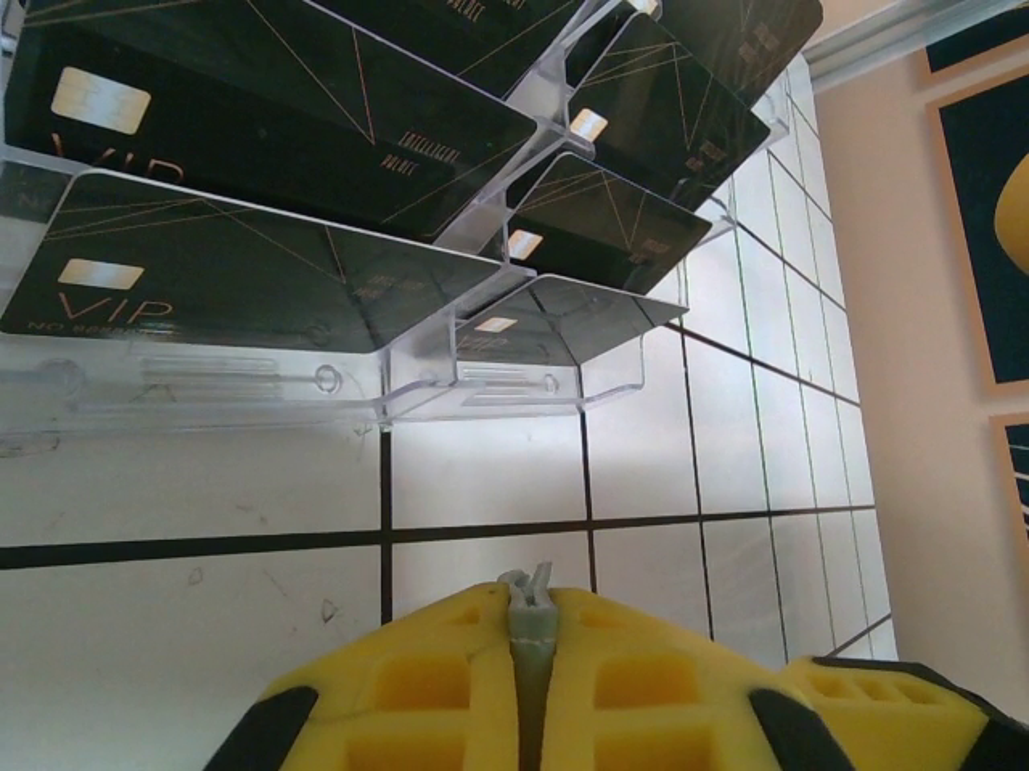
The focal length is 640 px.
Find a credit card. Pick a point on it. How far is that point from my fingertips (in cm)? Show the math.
Where the fingertips would meet: at (521, 620), depth ~ 9.4 cm
Credit card: at (140, 257), depth ~ 10.5 cm
Forward = object depth - fingertip depth = 10.5 - 9.4 = 1.1 cm
Right of the fingertips ~ -6.3 cm
Down from the fingertips ~ -5.6 cm
Total distance = sqrt(forward**2 + right**2 + down**2) = sqrt(1.1**2 + (-6.3)**2 + (-5.6)**2) = 8.5 cm
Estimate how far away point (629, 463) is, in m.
0.282
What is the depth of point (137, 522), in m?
0.131
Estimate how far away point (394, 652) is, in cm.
7.1
